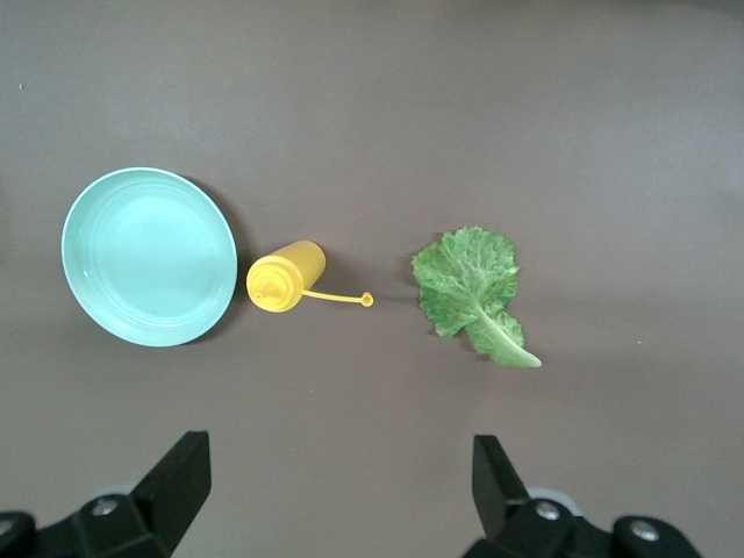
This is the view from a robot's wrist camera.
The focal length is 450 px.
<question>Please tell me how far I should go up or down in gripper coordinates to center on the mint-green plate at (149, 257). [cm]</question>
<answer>up: 4.6</answer>
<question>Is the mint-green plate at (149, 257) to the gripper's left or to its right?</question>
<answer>left</answer>
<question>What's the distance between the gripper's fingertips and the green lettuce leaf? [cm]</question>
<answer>34.3</answer>
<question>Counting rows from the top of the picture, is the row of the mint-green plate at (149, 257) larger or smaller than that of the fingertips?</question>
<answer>smaller</answer>
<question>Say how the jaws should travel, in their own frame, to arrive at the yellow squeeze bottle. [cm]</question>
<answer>left: 5.7; up: 3.8; forward: 20.4</answer>
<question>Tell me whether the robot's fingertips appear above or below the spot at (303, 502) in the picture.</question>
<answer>above</answer>
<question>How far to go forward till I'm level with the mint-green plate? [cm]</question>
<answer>35.9</answer>
